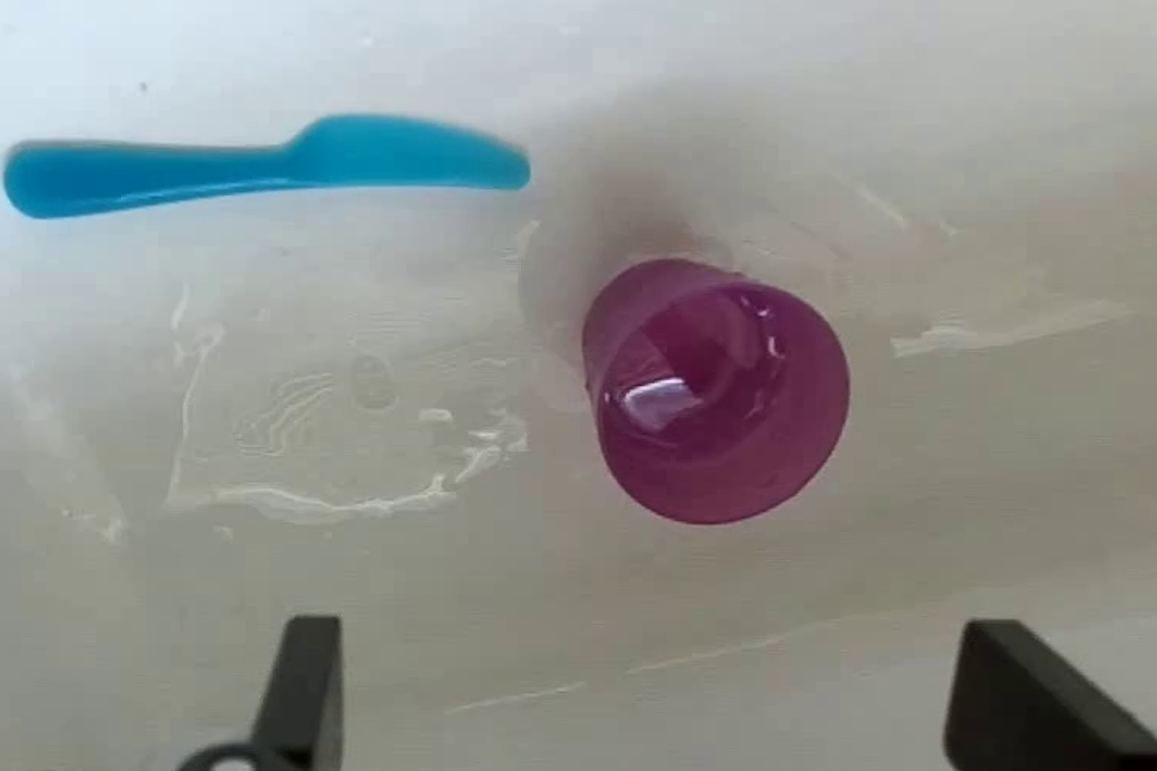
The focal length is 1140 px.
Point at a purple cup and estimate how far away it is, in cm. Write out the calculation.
Pixel: (718, 387)
Edges: (583, 361), (838, 436)
Apparent span = √((838 - 583)² + (436 - 361)²) = 266 px
Physical span ≈ 8.7 cm
Distance from the camera = focal length × physical span / apparent span = 1140 × 8.7 / 266 = 37.3 cm
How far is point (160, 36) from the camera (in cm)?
35.9
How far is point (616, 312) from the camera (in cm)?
38.9
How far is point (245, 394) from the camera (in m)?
0.413
